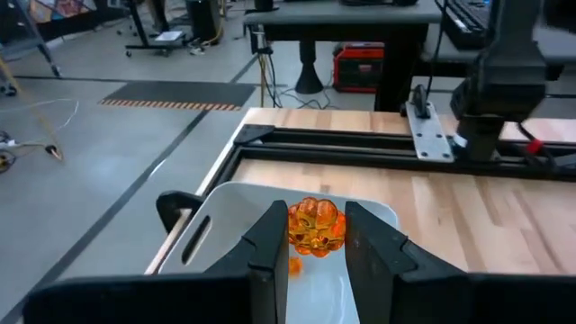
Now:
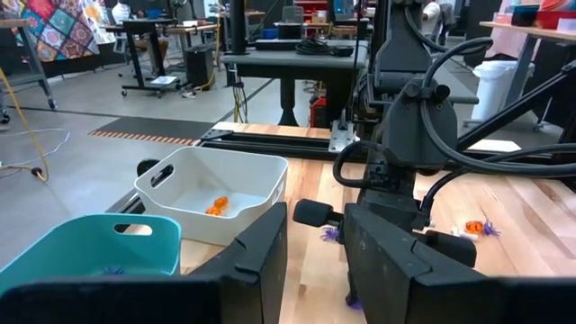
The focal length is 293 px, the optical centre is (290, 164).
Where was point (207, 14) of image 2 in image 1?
out of view
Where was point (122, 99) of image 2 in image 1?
[128, 60]
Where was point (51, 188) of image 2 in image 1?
[68, 168]
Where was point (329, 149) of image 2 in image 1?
[419, 156]
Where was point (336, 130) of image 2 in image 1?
[414, 119]
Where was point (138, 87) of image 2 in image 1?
[142, 46]
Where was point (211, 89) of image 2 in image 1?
[221, 43]
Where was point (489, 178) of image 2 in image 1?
out of view
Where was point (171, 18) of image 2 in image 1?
out of view
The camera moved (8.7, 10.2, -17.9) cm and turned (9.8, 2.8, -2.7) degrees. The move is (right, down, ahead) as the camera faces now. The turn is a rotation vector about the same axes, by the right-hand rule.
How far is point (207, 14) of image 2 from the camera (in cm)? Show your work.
In image 1: out of view, so can't triangulate
Estimated depth ≈ 518.3 cm
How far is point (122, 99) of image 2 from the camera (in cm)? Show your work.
In image 1: (128, 60)
Lens distortion: small
With the camera's turn undone = (128, 60) rotated by (-9.8, -2.8, 2.7) degrees = (121, 104)
Disparity in y = 104 − 99 = 5 px, too small to triangulate
Estimated depth ≈ 388.2 cm
